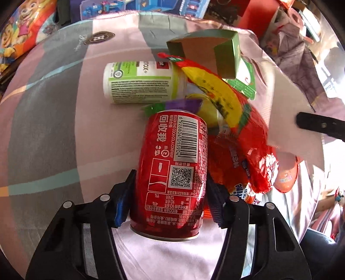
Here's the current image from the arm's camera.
Out of the white-green bottle seen at (140, 84) and the green open box seen at (204, 53), which one is the farther away? The green open box
Planning a pinch grasp: is the red cola can seen at (172, 170) narrower than the 2.2 centimetres finger gap? (Y/N) N
If you stretched a string from the red cola can seen at (172, 170) straight to the green open box seen at (204, 53), how long would it be? 15.1 centimetres
